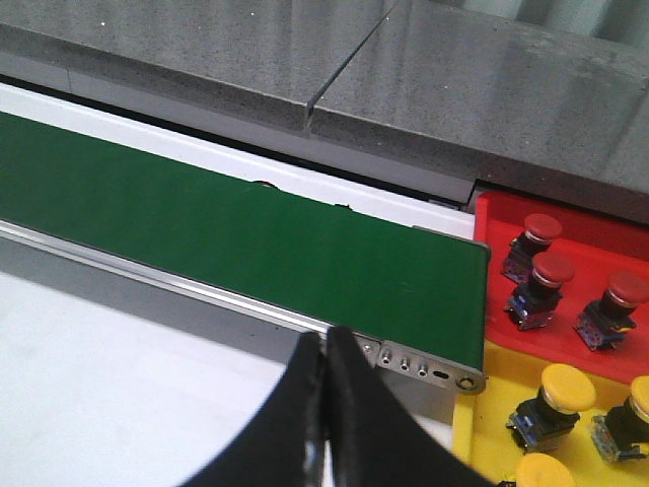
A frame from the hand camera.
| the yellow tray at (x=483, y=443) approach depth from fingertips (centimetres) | 22.1 |
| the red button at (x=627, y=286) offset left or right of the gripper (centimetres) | right: 27.0 |
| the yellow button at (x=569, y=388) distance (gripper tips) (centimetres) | 31.0 |
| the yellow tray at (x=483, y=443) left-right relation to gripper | right |
